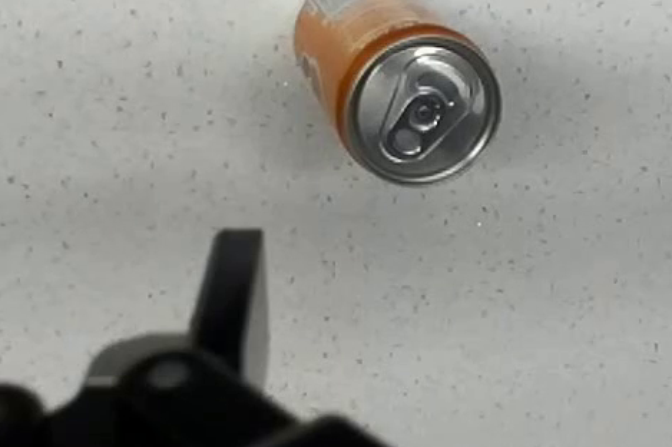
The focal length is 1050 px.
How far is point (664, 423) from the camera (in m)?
0.546
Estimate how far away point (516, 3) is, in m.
0.447
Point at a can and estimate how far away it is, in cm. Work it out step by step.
Position in the image: (394, 69)
Edges: (336, 132), (444, 25)
Size in the image = sqrt((444 - 336)^2 + (132 - 25)^2) = 152 px
True size: about 5.0 cm
Depth = focal length * true size / size in the image = 1050 * 5.0 / 152 = 34.5 cm
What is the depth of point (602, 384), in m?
0.529
